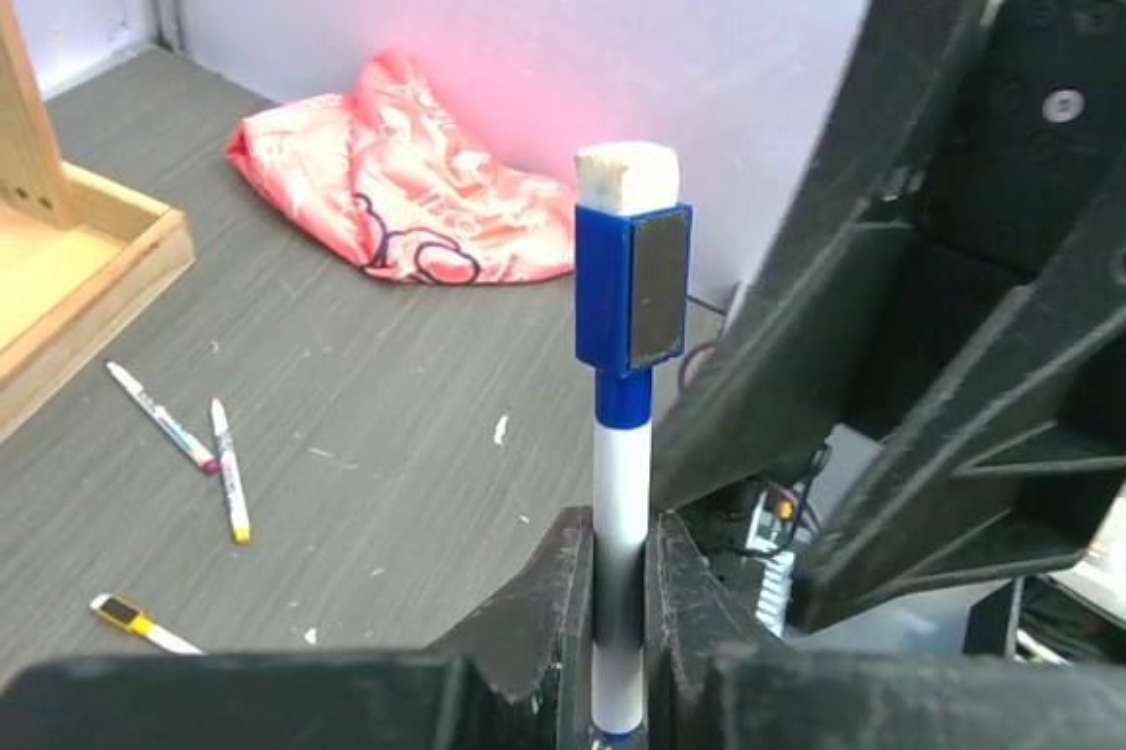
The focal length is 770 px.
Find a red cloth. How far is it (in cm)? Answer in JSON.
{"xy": [374, 168], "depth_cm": 74.3}
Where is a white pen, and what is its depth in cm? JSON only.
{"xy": [240, 521], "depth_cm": 54.4}
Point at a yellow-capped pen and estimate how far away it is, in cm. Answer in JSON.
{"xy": [123, 614], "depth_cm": 48.3}
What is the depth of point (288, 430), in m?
0.609
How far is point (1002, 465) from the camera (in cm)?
13.3
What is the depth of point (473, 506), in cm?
62.2
